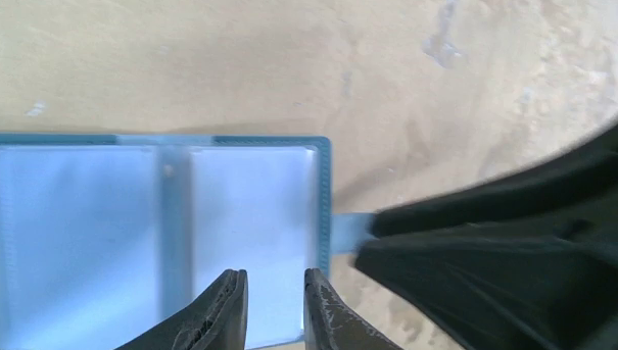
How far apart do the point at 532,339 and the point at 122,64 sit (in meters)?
0.186

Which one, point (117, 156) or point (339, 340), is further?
point (117, 156)

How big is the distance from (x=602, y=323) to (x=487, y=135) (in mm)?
223

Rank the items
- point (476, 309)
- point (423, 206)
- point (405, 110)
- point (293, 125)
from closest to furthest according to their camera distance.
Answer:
point (476, 309), point (423, 206), point (293, 125), point (405, 110)

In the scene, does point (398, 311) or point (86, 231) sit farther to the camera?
point (398, 311)

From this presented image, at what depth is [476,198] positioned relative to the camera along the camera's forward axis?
0.564 ft

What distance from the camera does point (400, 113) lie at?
276mm

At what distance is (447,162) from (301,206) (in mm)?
130

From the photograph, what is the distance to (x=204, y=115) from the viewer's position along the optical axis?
0.654 feet

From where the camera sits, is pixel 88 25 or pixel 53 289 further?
pixel 88 25

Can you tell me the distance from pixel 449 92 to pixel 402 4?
0.069m

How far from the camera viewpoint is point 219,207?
0.660 ft

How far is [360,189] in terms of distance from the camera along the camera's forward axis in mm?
261

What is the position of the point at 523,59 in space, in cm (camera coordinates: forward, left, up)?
(35.2, -16.8, 9.0)

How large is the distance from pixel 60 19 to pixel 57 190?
0.206 ft

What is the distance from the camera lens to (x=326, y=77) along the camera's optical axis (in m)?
0.238

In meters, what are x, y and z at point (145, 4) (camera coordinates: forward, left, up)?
(0.180, 0.066, 0.069)

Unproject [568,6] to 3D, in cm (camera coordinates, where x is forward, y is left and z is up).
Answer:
(38.6, -22.0, 14.3)

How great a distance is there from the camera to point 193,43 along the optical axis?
7.61 inches

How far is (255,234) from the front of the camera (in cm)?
21.4

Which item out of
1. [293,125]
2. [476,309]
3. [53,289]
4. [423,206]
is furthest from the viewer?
[293,125]

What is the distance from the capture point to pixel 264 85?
0.216 meters

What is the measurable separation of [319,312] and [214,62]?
13.7cm
